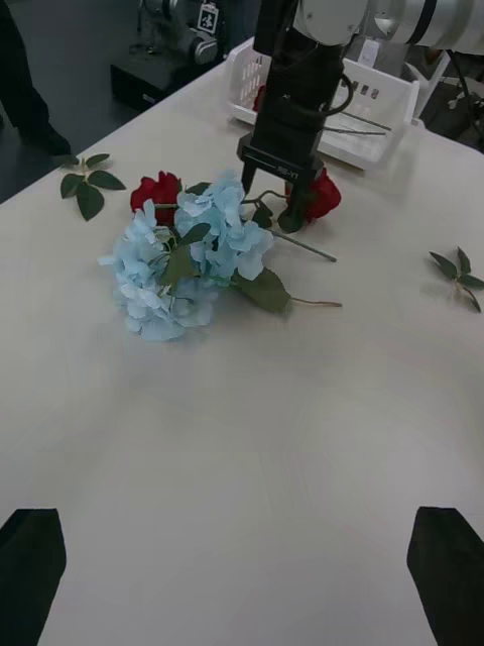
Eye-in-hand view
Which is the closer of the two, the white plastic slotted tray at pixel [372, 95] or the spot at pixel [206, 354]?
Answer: the spot at pixel [206, 354]
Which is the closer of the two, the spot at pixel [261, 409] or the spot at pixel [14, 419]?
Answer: the spot at pixel [14, 419]
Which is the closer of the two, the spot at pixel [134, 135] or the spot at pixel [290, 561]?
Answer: the spot at pixel [290, 561]
